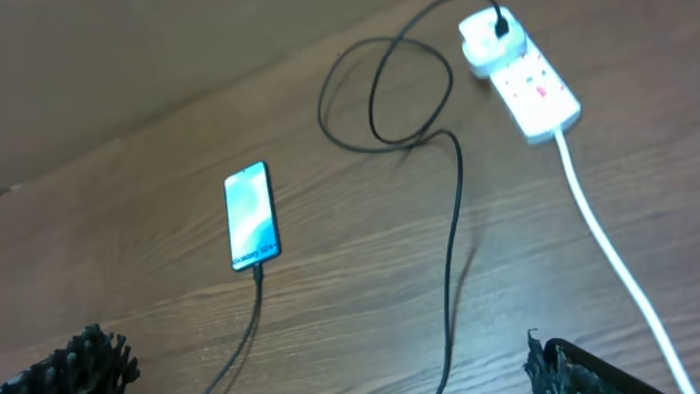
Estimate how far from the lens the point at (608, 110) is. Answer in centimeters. 47
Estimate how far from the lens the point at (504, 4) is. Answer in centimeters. 59
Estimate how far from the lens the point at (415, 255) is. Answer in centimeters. 49
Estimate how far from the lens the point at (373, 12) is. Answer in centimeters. 68
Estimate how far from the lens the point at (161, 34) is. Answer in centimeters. 66
